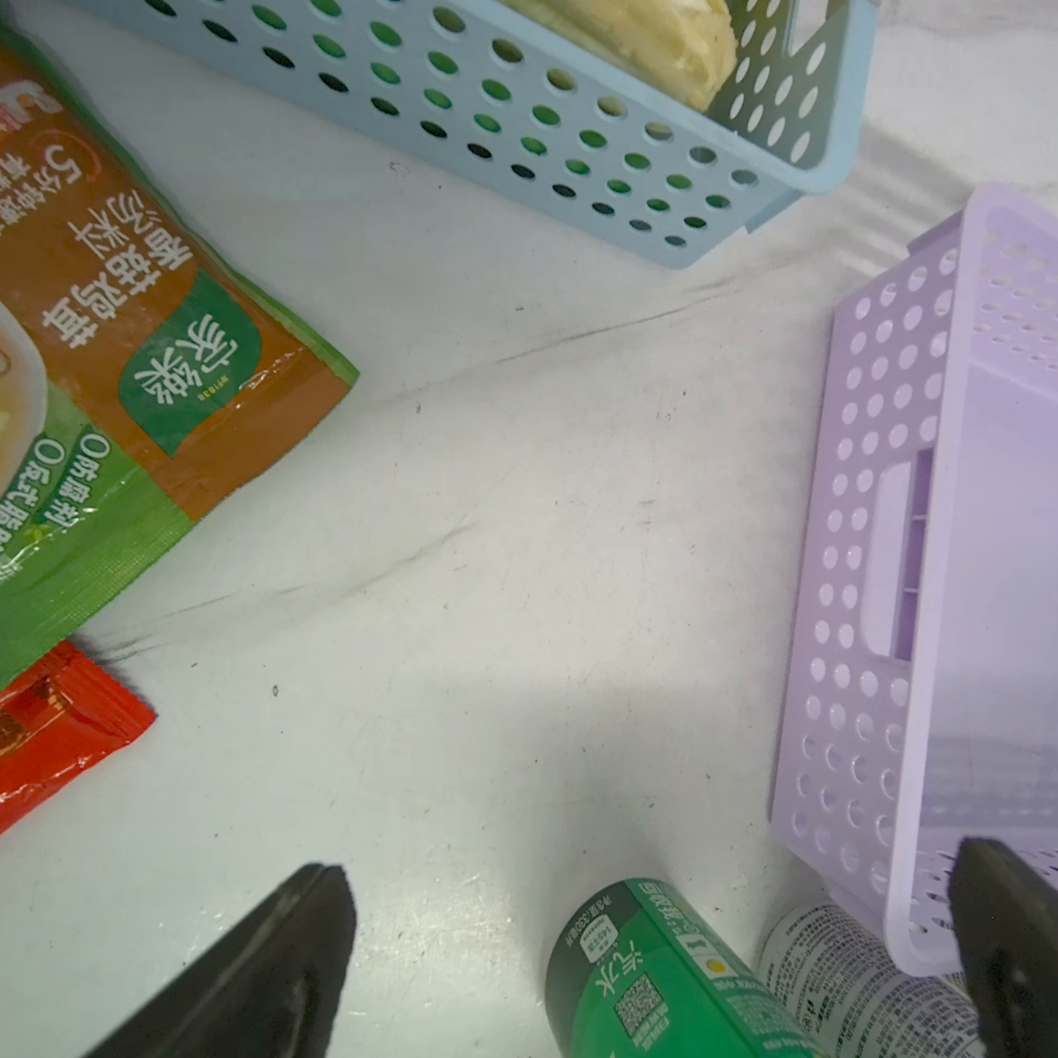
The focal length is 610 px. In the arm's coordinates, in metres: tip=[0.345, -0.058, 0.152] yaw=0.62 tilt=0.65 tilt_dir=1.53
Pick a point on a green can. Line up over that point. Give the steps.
Green can: at (655, 1000)
Spot straight below the gripper: (458, 703)
Error right in the picture: about 0.047 m
Error up in the picture: about -0.075 m
Picture right, in the arm's axes = (cos(yaw), sin(yaw)) = (cos(0.62), sin(0.62)) = (0.814, 0.581)
Picture up, in the arm's axes = (-sin(yaw), cos(yaw)) = (-0.581, 0.814)
Move = error right * picture right + error up * picture up = 0.047 * (0.814, 0.581) + (-0.075) * (-0.581, 0.814) = (0.082, -0.034) m
Target = tip + move = (0.345, -0.058) + (0.082, -0.034) = (0.427, -0.092) m
Length of the move = sqrt(0.082^2 + (-0.034)^2) = 0.089 m
Lined up already (within 0.02 m)? 0.089 >= 0.02, so no
